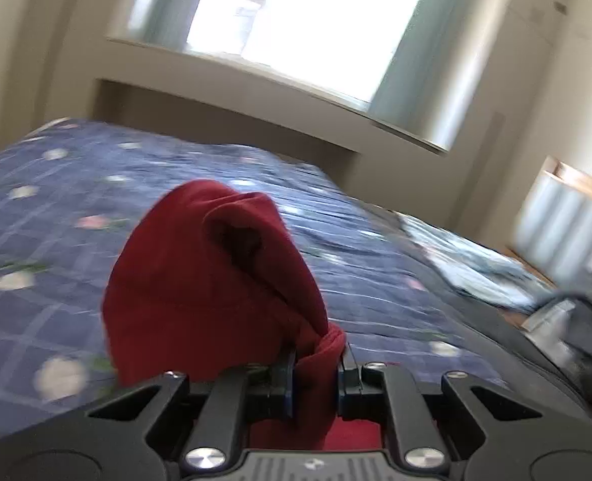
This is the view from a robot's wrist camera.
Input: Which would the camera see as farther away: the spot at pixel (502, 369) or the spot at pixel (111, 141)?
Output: The spot at pixel (111, 141)
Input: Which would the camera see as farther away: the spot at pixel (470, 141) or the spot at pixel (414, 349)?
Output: The spot at pixel (470, 141)
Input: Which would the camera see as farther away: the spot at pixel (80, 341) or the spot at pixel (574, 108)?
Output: The spot at pixel (574, 108)
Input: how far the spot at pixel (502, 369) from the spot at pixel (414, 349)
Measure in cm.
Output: Roughly 25.1 cm
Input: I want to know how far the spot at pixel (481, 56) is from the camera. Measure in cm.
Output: Roughly 179.1 cm
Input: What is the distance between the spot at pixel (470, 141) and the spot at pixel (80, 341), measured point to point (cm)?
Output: Roughly 219.3 cm
